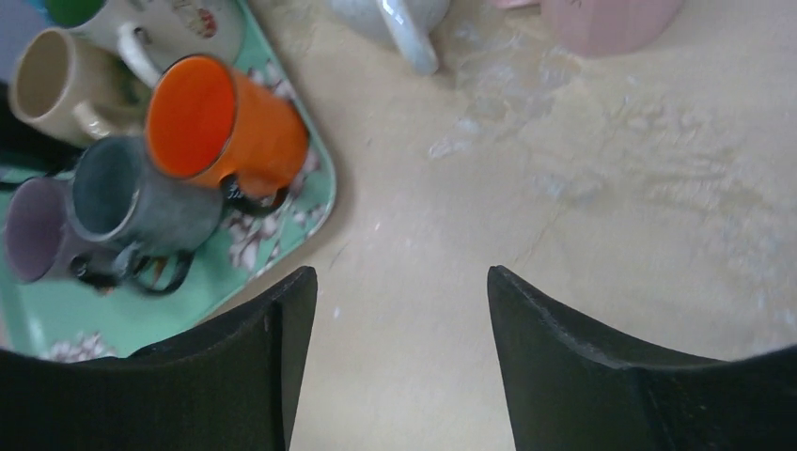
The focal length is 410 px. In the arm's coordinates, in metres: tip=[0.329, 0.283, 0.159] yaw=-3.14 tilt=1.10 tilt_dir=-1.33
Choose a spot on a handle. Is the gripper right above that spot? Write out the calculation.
Handle: pixel (411, 38)
Spot straight below the gripper: (489, 282)
Gap right in the image ≈ -0.030 m
Gap up in the image ≈ 0.149 m
Image right, in the arm's axes = (cos(yaw), sin(yaw)) = (cos(-3.14), sin(-3.14)) = (-1.000, -0.002)
Image up, in the arm's axes = (-sin(yaw), cos(yaw)) = (0.002, -1.000)
Move = gap right × image right + gap up × image up = -0.030 × (-1.000, -0.002) + 0.149 × (0.002, -1.000) = (0.030, -0.149) m
Target = tip + move = (0.329, 0.283) + (0.030, -0.149) = (0.359, 0.134) m
Length of the move = √(0.030² + (-0.149)²) = 0.152 m
Lined up (within 0.02 m)? 0.152 ≥ 0.02, so no
